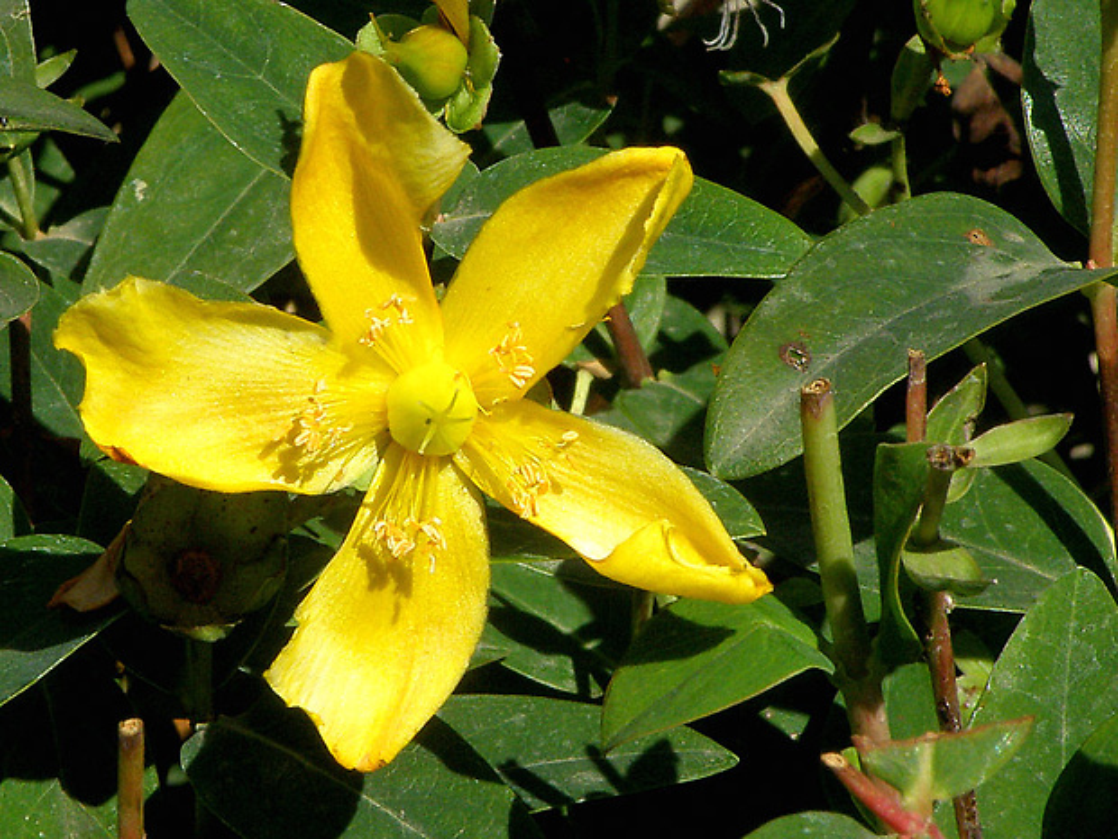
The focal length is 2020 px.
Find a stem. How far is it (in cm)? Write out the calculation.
Position in the image: (837, 563)
Endpoints: (812, 383), (870, 740)
Size in pixels = √((870 - 812)² + (740 - 383)²) = 362 px
True size ≈ 3.2 cm
Distance = focal length × true size / size in pixels = 2020 × 3.2 / 362 = 17.9 cm
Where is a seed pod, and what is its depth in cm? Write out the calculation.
Position in the image: (202, 556)
Endpoints: (118, 580), (285, 534)
Size in pixels = √((285 - 118)² + (580 - 534)²) = 173 px
True size ≈ 1.6 cm
Distance = focal length × true size / size in pixels = 2020 × 1.6 / 173 = 18.7 cm
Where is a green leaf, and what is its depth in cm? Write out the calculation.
Position in the image: (873, 316)
Endpoints: (707, 421), (1021, 226)
Size in pixels = √((1021 - 707)² + (421 - 226)²) = 370 px
True size ≈ 3.8 cm
Distance = focal length × true size / size in pixels = 2020 × 3.8 / 370 = 20.7 cm
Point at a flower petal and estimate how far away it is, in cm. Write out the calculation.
Position in the image: (220, 390)
Endpoints: (54, 340), (372, 437)
Size in pixels = √((372 - 54)² + (437 - 340)²) = 332 px
True size ≈ 3.2 cm
Distance = focal length × true size / size in pixels = 2020 × 3.2 / 332 = 19.5 cm
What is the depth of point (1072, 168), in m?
0.232
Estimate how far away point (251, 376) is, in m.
0.197
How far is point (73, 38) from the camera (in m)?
0.268
